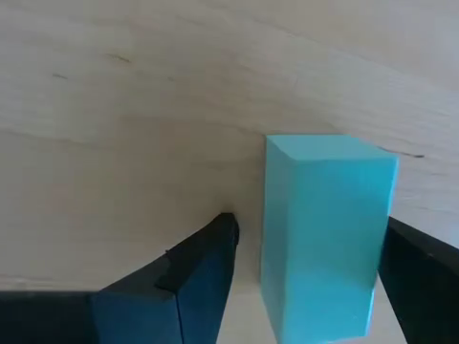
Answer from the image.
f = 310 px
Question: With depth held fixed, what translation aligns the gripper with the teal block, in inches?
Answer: 0.2 in to the right and 1.2 in up.

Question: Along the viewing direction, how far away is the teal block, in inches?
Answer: Approx. 3.1 in.

